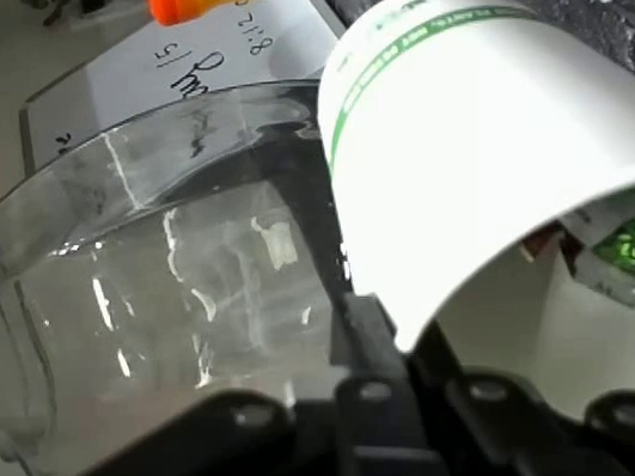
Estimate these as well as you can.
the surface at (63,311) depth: 51 cm
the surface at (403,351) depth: 15 cm
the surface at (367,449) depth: 11 cm
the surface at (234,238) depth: 52 cm
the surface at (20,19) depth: 120 cm
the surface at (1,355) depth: 51 cm
